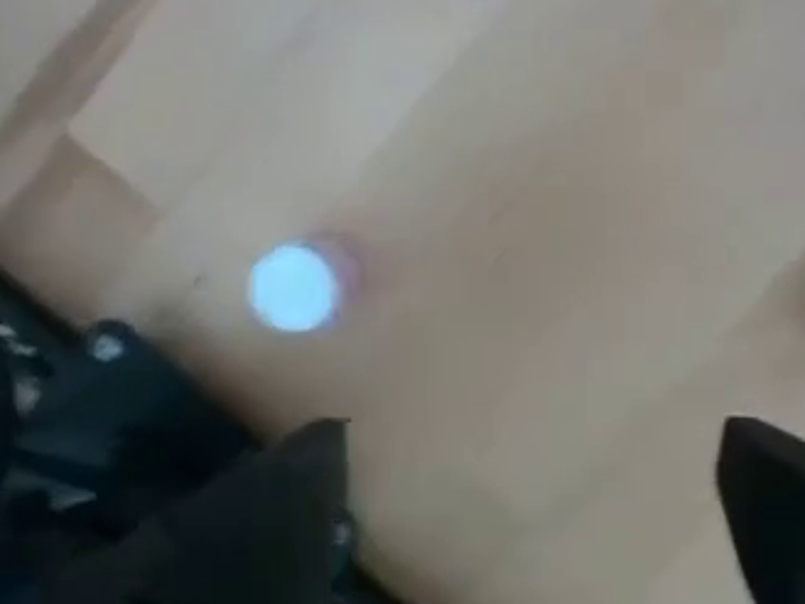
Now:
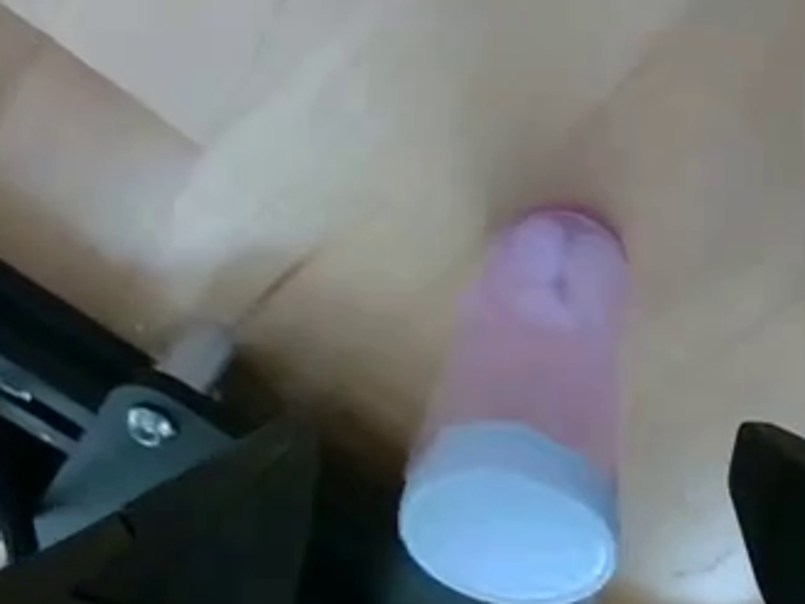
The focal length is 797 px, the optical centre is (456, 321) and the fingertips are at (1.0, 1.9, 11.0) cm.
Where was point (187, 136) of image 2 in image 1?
[158, 208]
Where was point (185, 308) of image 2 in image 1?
[129, 312]
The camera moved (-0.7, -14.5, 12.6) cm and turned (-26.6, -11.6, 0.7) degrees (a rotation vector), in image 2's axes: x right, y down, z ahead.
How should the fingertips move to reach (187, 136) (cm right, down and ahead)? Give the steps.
In image 1: (158, 208)
Lens distortion: small
Corrected for the turn = (158, 208) rotated by (26.6, 11.6, -0.7) degrees = (291, -206)
Disparity in y = -206 − 136 = -342 px
Pixels from centre = -206 − 321 = -527 px
Depth = (focal length × move down − pixels from centre × move ahead) ÷ disparity = (797 × (-14.5) − (-527) × 12.6) ÷ (-342) = (-11556.5 − (-6640.2)) ÷ (-342) = -4916.3 ÷ (-342) = 14.4 cm
Right of the camera = (x − centre x) × depth ÷ focal length = (187 − 456) × 14.4 ÷ 797 = -4.9 cm
Down from the camera = (y − centre y) × depth ÷ focal length = (136 − 321) × 14.4 ÷ 797 = -3.3 cm
Offset = (right, down, depth) − fingertips = (-4.9, -3.3, 14.4) − (1.0, 1.9, 11.0) = (-5.9, -5.2, 3.4) cm
Would closing now pinch that exact spot? no
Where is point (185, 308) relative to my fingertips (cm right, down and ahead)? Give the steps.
In image 1: (129, 312)
Lens distortion: small
Corrected for the turn = (129, 312) rotated by (26.6, 11.6, -0.7) degrees = (279, -73)
Disparity in y = -73 − 308 = -381 px
Pixels from centre = -73 − 321 = -394 px
Depth = (focal length × move down − pixels from centre × move ahead) ÷ disparity = (797 × (-14.5) − (-394) × 12.6) ÷ (-381) = (-11556.5 − (-4964.4)) ÷ (-381) = -6592.1 ÷ (-381) = 17.3 cm
Right of the camera = (x − centre x) × depth ÷ focal length = (185 − 456) × 17.3 ÷ 797 = -5.9 cm
Down from the camera = (y − centre y) × depth ÷ focal length = (308 − 321) × 17.3 ÷ 797 = -0.3 cm
Offset = (right, down, depth) − fingertips = (-5.9, -0.3, 17.3) − (1.0, 1.9, 11.0) = (-6.9, -2.2, 6.3) cm
Would closing now pinch that exact spot? no
